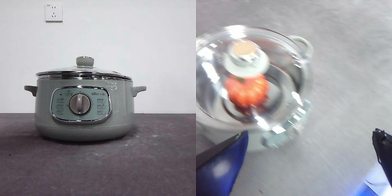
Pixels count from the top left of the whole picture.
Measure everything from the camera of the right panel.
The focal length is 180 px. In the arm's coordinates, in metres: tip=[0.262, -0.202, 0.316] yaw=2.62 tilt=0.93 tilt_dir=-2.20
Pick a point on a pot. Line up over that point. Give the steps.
Pot: pixel (279, 135)
Spot straight below the gripper: (290, 188)
Error right in the picture ≈ -0.030 m
Error up in the picture ≈ 0.078 m
Picture right, in the arm's axes = (cos(yaw), sin(yaw)) = (cos(2.62), sin(2.62)) = (-0.867, 0.498)
Picture up, in the arm's axes = (-sin(yaw), cos(yaw)) = (-0.498, -0.867)
Move = error right × picture right + error up × picture up = -0.030 × (-0.867, 0.498) + 0.078 × (-0.498, -0.867) = (-0.013, -0.083) m
New position = tip + move = (0.262, -0.202) + (-0.013, -0.083) = (0.249, -0.285) m
Length of the move = √((-0.013)² + (-0.083)²) = 0.084 m
Lined up before the move (within 0.02 m)? 0.084 ≥ 0.02, so no
